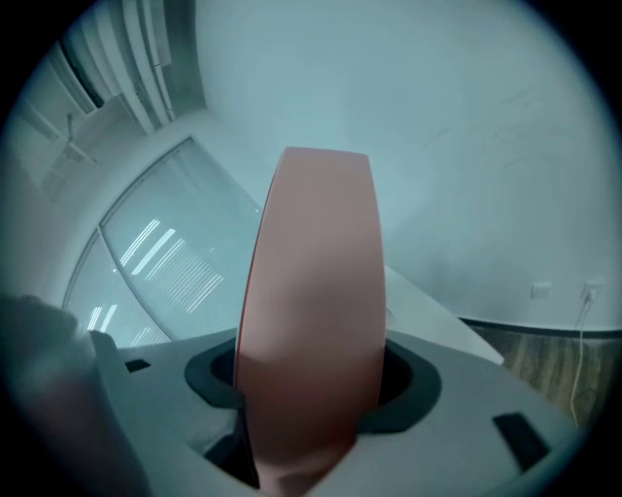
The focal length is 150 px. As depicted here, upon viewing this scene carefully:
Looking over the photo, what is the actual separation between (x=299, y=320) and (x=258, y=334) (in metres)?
0.02

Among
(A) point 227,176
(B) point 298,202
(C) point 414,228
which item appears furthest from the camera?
(A) point 227,176

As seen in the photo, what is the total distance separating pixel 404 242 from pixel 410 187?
0.960ft

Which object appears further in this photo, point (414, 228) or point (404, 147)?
point (414, 228)

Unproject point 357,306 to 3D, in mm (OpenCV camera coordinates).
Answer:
(24, 30, 71)

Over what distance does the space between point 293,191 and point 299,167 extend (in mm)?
25

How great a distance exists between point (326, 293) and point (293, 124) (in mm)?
788

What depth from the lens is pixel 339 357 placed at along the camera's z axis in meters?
0.06

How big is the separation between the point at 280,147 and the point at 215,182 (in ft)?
1.92

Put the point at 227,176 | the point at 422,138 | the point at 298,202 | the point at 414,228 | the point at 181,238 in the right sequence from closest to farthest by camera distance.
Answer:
the point at 298,202 → the point at 422,138 → the point at 414,228 → the point at 181,238 → the point at 227,176

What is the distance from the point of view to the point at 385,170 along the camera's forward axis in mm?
459

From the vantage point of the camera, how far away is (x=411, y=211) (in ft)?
1.63

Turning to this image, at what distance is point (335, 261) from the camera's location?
0.266ft

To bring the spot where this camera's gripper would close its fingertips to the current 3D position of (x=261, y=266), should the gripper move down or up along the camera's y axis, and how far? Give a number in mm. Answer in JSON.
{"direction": "up", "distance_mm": 44}

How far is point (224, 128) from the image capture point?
3.203 feet

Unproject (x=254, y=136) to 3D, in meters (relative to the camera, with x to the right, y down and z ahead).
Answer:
(-0.392, -0.783, 0.826)

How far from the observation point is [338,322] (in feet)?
0.22

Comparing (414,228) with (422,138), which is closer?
(422,138)

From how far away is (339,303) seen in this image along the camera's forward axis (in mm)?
72

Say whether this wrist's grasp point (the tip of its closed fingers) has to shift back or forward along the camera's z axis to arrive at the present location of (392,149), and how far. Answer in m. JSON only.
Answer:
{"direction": "forward", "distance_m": 0.275}

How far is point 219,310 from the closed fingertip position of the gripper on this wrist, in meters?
1.03

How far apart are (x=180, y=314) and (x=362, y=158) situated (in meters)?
1.26

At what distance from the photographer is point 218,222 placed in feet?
3.02

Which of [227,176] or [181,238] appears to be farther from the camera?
[227,176]

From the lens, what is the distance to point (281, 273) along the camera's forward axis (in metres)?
0.08

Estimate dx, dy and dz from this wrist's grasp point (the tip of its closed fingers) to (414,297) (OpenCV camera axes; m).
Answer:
(0.306, 0.087, 0.252)

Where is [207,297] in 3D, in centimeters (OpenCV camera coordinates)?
(-69.6, 32.6, 83.9)
